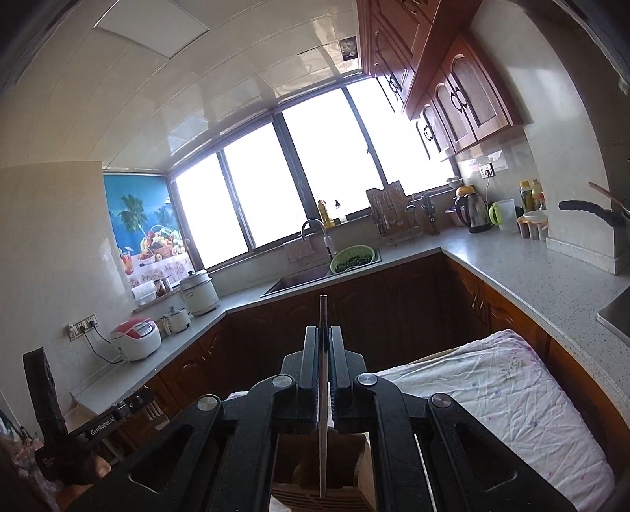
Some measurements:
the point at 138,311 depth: 1.39 m
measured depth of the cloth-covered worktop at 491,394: 0.32 m
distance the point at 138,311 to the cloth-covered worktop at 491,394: 1.97 m
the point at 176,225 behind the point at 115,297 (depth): 0.98 m
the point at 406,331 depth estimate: 1.36 m
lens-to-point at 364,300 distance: 1.37 m
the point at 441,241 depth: 1.29 m
